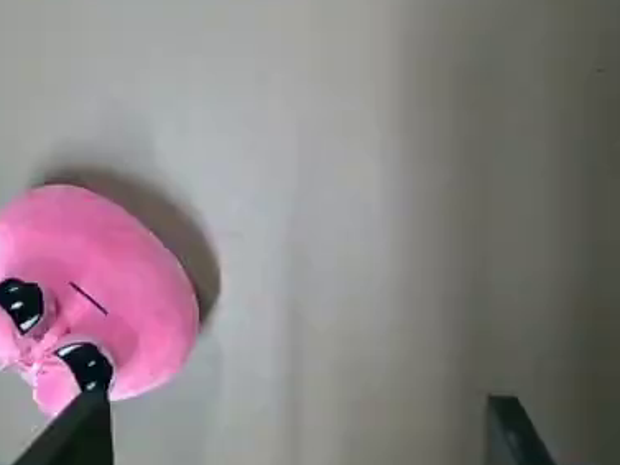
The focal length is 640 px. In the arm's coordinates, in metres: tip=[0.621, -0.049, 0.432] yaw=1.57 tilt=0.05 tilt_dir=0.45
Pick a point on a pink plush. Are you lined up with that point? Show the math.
Pink plush: pixel (106, 286)
Where the gripper would land: (324, 170)
Gap right in the image ≈ -0.165 m
Gap up in the image ≈ -0.071 m
Image right, in the arm's axes = (cos(yaw), sin(yaw)) = (cos(1.57), sin(1.57)) = (0.001, 1.000)
Image up, in the arm's axes = (-sin(yaw), cos(yaw)) = (-1.000, 0.001)
Move = gap right * image right + gap up * image up = -0.165 * (0.001, 1.000) + (-0.071) * (-1.000, 0.001) = (0.071, -0.165) m
New position = tip + move = (0.621, -0.049) + (0.071, -0.165) = (0.692, -0.214) m
Distance to move = sqrt(0.071^2 + (-0.165)^2) = 0.180 m
Lined up (within 0.02 m)? 0.180 >= 0.02, so no
